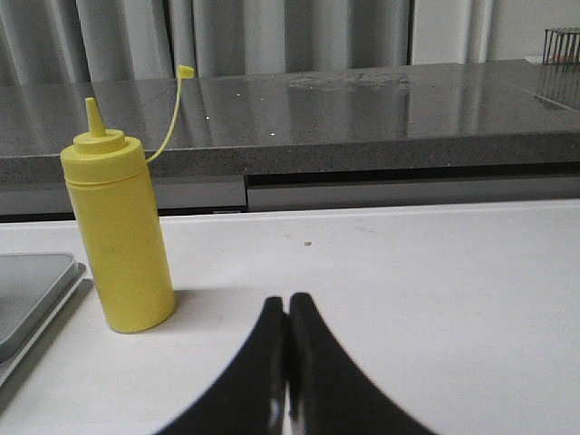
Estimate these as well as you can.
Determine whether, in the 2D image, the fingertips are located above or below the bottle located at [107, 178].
below
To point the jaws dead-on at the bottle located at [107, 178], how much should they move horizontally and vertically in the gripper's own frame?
13.9 centimeters to the left, then 2.7 centimeters down
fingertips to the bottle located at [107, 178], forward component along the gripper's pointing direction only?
22.2 centimeters
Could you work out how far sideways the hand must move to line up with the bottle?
13.9 centimeters to the left
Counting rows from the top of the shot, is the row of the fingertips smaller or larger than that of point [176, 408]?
smaller
